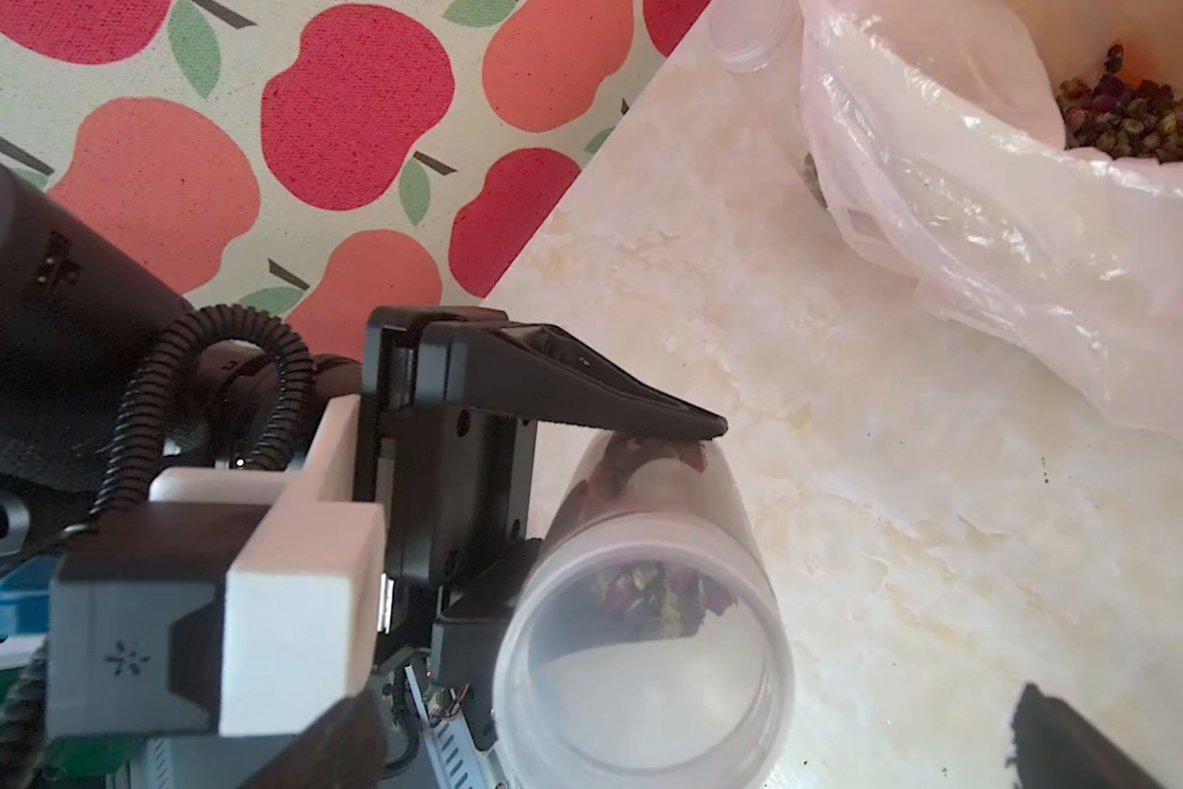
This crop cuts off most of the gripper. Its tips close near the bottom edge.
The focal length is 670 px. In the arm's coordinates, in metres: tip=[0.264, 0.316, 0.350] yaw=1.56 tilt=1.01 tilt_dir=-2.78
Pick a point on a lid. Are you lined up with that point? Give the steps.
Lid: at (641, 714)
Going straight down, the gripper lands at: (788, 731)
Error right in the picture: about -0.027 m
Error up in the picture: about 0.003 m
Picture right, in the arm's axes = (cos(yaw), sin(yaw)) = (cos(1.56), sin(1.56)) = (0.011, 1.000)
Picture up, in the arm's axes = (-sin(yaw), cos(yaw)) = (-1.000, 0.011)
Move = error right * picture right + error up * picture up = -0.027 * (0.011, 1.000) + 0.003 * (-1.000, 0.011) = (-0.003, -0.027) m
Goal = tip + move = (0.264, 0.316) + (-0.003, -0.027) = (0.261, 0.289) m
Length of the move = sqrt((-0.003)^2 + (-0.027)^2) = 0.027 m
Lined up (within 0.02 m)? 0.027 >= 0.02, so no
